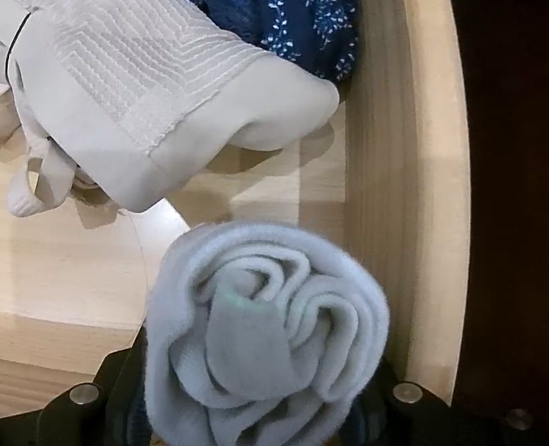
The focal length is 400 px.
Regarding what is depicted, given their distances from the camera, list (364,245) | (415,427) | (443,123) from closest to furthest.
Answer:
(415,427) < (443,123) < (364,245)

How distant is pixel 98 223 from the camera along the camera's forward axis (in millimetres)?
174

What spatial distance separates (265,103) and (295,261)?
5.7 cm

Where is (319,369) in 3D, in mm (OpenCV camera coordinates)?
(9, 29, 75)

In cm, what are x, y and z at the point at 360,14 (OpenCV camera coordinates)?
(3.8, -8.7, 14.7)

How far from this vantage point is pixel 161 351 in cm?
6.8

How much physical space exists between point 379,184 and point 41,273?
0.529 feet

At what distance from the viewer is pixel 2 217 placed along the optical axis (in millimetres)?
167

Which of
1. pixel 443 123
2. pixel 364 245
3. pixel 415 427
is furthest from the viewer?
pixel 364 245

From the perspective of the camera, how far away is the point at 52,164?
0.369 ft

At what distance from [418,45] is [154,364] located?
110 mm

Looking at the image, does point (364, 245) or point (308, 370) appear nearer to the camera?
point (308, 370)

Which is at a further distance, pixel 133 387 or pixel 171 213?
pixel 171 213

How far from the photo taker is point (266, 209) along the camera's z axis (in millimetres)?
177

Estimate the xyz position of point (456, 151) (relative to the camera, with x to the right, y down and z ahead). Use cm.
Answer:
(5.2, -2.0, 10.4)

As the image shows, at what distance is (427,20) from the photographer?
4.12 inches

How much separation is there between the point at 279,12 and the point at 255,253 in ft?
0.314

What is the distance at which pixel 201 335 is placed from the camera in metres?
0.069

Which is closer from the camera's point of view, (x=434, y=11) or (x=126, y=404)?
(x=126, y=404)

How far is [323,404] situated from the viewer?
0.075 m

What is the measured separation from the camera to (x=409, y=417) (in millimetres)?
72

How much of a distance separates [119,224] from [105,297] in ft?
0.118

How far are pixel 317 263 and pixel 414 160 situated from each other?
2.07 inches
